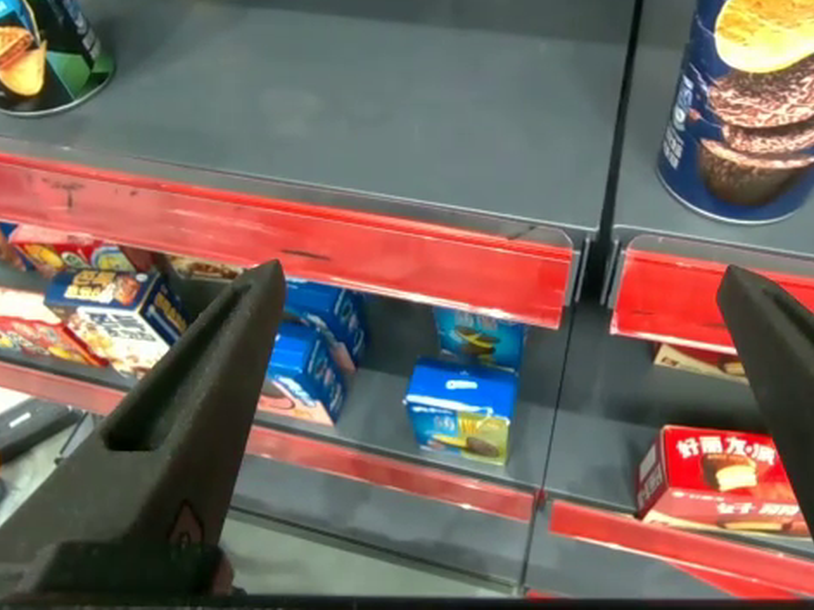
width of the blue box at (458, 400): 9.7 centimeters.
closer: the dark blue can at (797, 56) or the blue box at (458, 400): The dark blue can.
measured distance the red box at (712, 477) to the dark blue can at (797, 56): 38.3 centimeters.
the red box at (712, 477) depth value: 48.1 centimeters.
